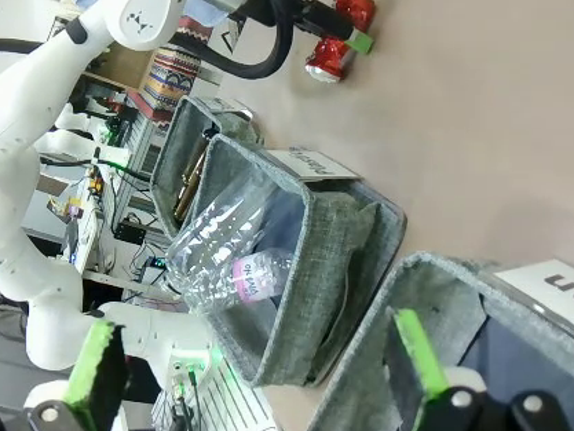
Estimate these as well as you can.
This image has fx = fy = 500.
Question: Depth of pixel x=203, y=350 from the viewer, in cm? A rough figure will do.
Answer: 104 cm

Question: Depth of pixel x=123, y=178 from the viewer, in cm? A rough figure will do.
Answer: 239 cm

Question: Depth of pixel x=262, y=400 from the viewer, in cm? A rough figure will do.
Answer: 85 cm

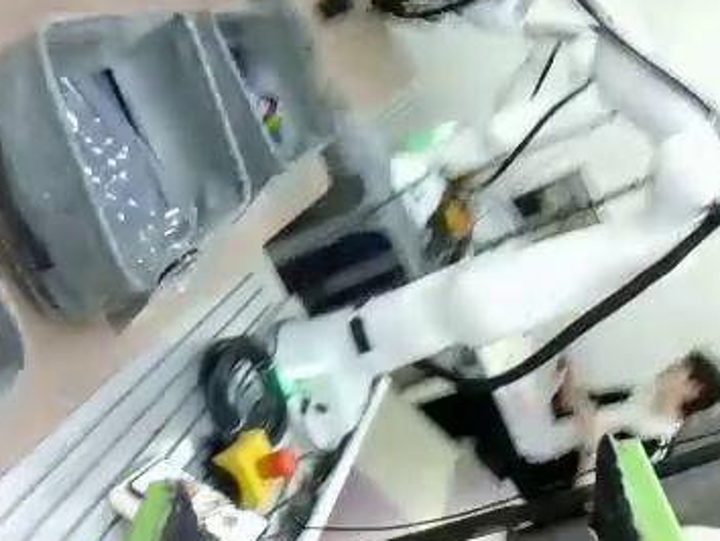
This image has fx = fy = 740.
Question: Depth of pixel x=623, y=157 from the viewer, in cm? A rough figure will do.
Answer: 306 cm

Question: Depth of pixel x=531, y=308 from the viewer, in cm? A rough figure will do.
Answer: 98 cm

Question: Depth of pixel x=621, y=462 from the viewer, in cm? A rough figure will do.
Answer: 13 cm

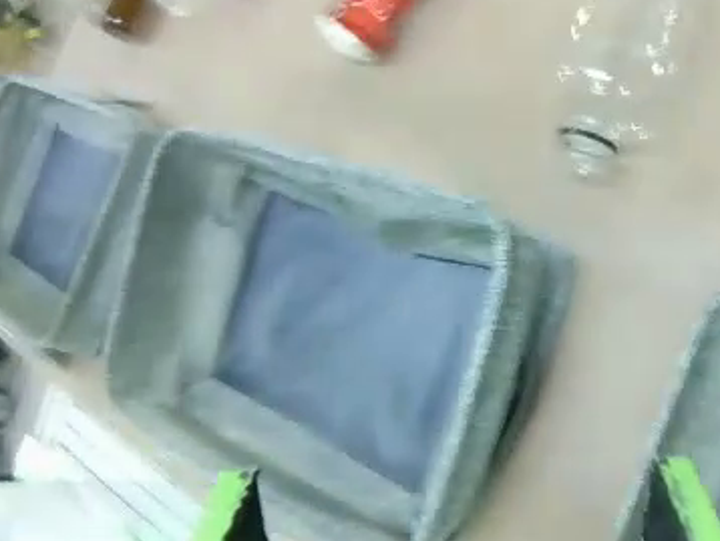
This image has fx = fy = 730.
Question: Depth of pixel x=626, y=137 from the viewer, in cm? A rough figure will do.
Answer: 45 cm

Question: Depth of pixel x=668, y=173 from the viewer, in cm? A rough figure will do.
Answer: 43 cm

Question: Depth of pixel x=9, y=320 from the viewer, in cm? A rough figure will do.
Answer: 65 cm

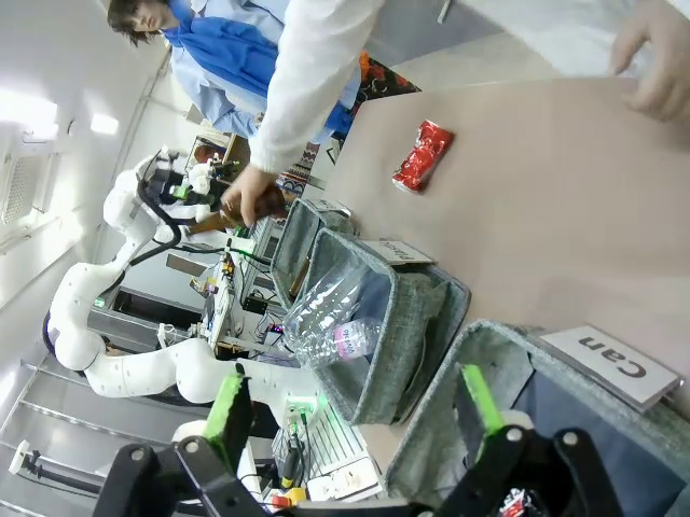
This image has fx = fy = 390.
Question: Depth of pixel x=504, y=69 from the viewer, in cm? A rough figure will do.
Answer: 171 cm

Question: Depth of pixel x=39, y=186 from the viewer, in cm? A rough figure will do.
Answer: 283 cm

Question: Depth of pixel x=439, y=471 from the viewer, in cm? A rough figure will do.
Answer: 39 cm

